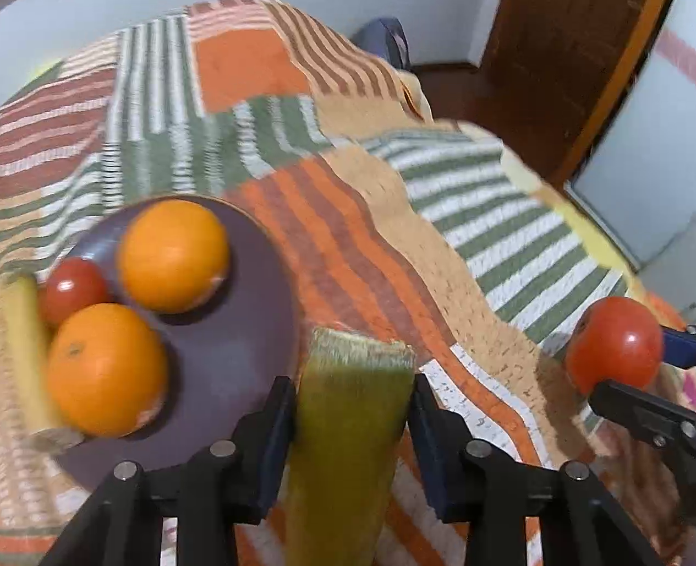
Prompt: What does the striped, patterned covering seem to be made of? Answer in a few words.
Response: Woven or printed fabric

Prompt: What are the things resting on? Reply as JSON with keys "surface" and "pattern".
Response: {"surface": "cloth cover", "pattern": "multicolored stripes and patches"}

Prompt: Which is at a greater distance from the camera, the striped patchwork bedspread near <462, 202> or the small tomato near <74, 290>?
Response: The striped patchwork bedspread

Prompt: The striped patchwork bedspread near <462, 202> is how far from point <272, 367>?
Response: About 0.176 m

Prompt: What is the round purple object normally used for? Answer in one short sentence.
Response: It is normally used for holding or serving food.

